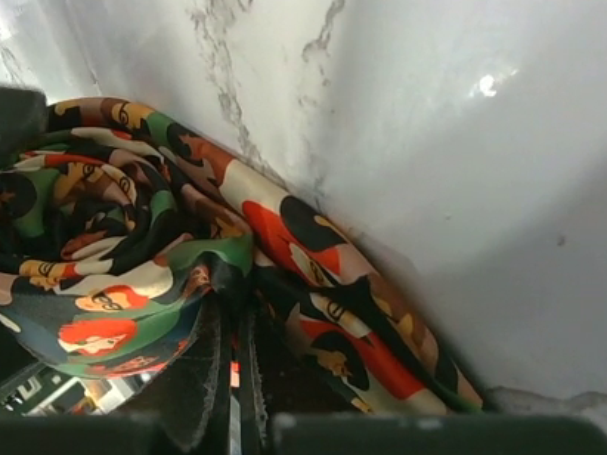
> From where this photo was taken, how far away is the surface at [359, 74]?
0.072 metres
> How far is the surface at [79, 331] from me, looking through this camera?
0.127 metres
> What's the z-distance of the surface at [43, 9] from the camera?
0.152 metres
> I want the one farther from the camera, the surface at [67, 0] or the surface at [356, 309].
The surface at [67, 0]
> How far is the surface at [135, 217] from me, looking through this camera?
0.130 metres
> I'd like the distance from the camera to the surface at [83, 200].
0.139 metres
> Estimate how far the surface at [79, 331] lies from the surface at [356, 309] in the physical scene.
0.065 metres
